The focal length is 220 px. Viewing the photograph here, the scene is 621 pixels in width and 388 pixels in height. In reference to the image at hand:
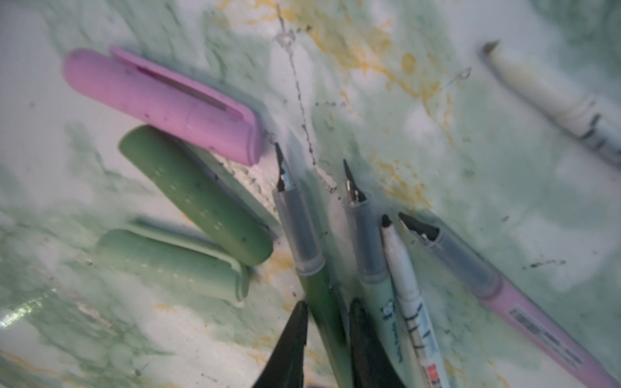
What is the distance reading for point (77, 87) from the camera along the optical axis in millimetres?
65

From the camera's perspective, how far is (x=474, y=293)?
8.7cm

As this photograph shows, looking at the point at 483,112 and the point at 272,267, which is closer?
the point at 483,112

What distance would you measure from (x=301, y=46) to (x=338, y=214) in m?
0.054

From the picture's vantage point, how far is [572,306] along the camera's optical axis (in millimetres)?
88

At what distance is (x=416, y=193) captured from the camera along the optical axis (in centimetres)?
7.9

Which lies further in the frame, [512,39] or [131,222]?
[131,222]

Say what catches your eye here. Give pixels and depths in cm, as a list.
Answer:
- white pen [402, 269]: 8.2 cm
- pale green cap [174, 261]: 8.8 cm
- dark green pen [317, 288]: 8.3 cm
- pink cap [161, 100]: 6.5 cm
- pale green pen [365, 235]: 7.6 cm
- dark green cap [198, 195]: 7.4 cm

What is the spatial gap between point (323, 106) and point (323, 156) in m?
0.016

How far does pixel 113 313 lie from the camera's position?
0.108 metres

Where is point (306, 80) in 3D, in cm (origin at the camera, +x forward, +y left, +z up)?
(7.0, 0.5, 3.3)

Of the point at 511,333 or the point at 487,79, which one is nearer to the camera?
the point at 487,79

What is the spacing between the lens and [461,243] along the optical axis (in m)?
0.081

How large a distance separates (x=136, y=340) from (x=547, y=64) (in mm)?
200

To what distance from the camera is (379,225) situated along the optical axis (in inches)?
3.24

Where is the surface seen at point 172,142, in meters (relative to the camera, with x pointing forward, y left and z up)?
(0.074, 0.052, 0.015)

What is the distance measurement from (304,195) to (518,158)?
0.243 feet

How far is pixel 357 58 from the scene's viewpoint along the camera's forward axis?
0.067 meters
